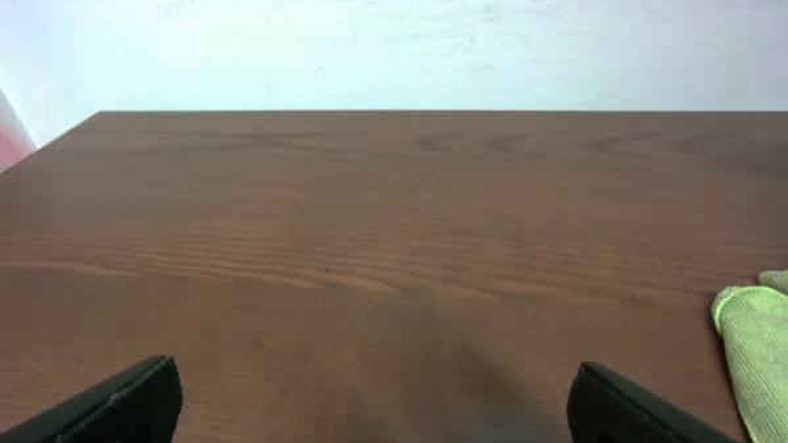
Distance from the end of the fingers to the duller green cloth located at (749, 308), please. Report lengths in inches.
12.0
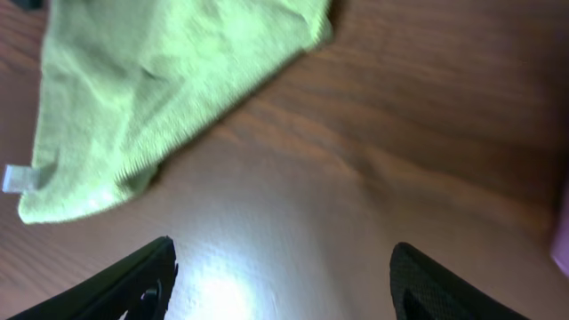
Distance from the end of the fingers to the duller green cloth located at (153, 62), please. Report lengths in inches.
8.7
